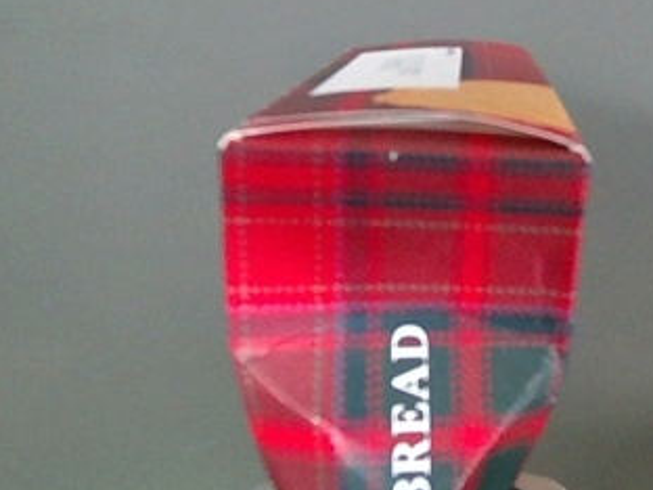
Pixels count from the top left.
Let me know the depth of the tartan carton at column 409, row 348. Measure in mm. Write "n/a" for anything that's not in the picture.
82
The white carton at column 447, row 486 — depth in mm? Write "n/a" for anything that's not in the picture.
n/a
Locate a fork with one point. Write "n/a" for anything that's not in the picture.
n/a
